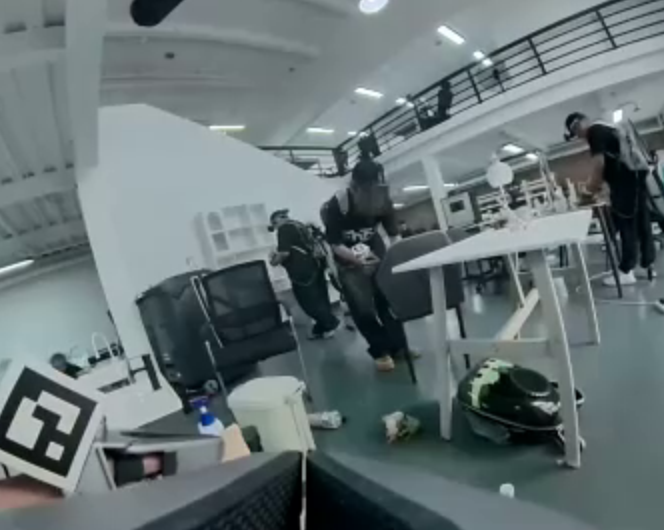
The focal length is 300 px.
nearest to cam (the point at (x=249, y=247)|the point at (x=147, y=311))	the point at (x=147, y=311)
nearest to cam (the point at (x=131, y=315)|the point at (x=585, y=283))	the point at (x=585, y=283)
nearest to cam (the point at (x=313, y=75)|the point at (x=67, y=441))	the point at (x=67, y=441)
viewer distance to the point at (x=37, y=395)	0.12m
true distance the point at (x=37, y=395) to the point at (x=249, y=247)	3.98m
